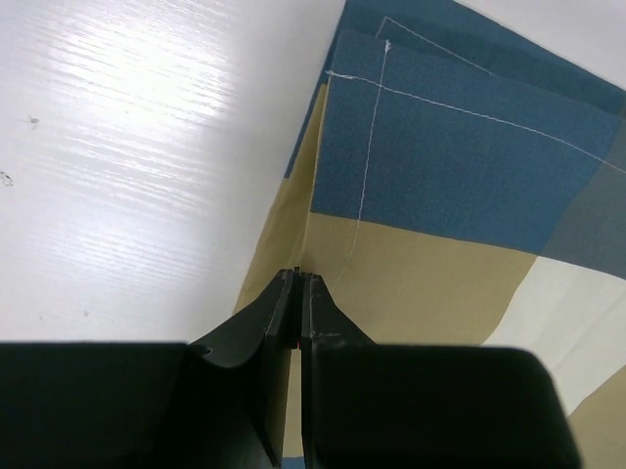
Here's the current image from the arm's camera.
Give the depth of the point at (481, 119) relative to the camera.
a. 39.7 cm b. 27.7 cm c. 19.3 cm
c
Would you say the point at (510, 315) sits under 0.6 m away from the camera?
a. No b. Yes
b
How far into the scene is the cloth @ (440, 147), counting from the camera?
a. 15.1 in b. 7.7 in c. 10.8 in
b
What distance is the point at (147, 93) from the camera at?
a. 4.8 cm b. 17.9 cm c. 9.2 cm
b
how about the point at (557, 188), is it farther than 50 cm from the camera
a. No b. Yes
a
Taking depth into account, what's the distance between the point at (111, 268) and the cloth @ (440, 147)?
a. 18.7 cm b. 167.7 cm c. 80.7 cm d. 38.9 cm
a
